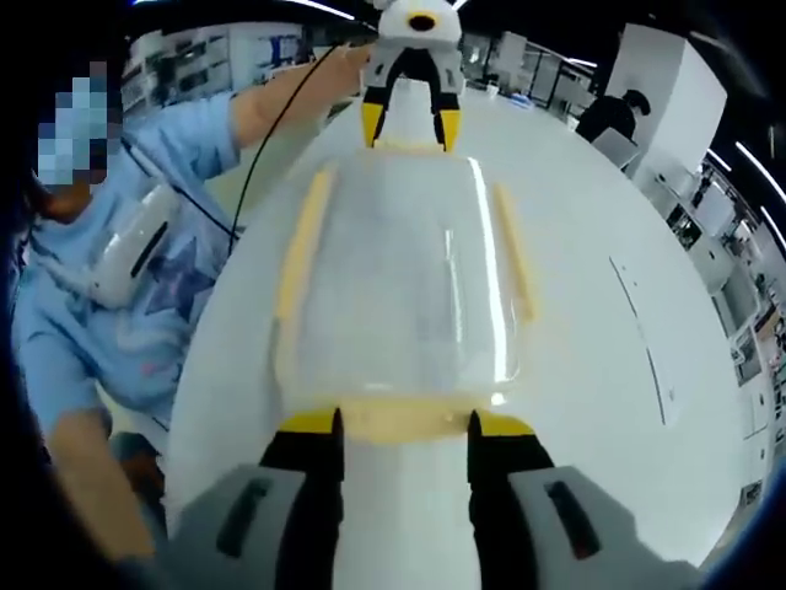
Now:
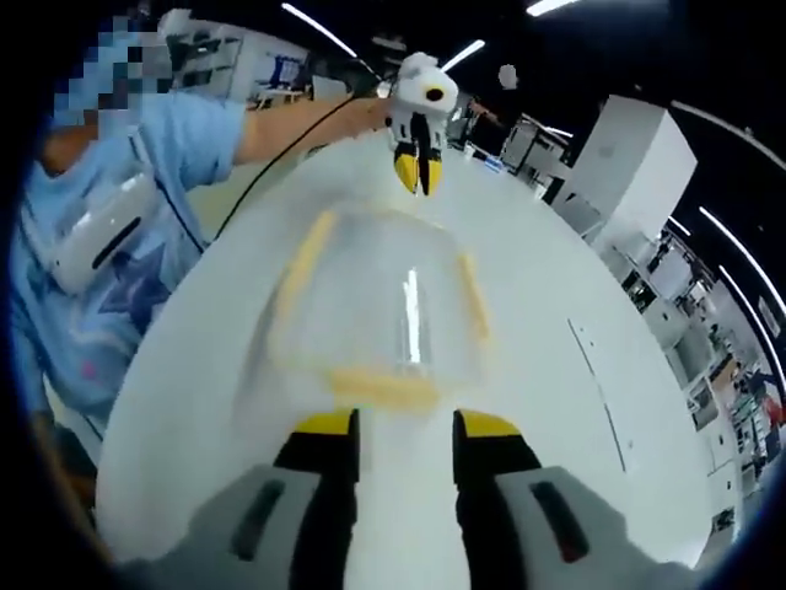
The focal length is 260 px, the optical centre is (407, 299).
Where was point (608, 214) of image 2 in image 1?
[646, 144]
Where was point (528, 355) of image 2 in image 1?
[568, 297]
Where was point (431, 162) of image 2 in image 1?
[446, 113]
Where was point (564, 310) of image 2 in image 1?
[605, 247]
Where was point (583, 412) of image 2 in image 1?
[625, 359]
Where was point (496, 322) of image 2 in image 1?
[533, 264]
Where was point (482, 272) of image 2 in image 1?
[516, 212]
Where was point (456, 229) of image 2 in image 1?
[486, 170]
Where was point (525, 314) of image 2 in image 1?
[563, 253]
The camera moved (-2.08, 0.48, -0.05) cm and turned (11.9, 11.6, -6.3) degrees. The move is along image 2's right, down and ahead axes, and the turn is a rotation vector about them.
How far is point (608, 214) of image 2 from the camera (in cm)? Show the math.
In image 1: (646, 144)
Lens distortion: too large to triangulate
Estimated depth ≈ 208.4 cm
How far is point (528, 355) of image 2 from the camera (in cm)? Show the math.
In image 1: (568, 297)
Lens distortion: too large to triangulate
Estimated depth ≈ 30.2 cm
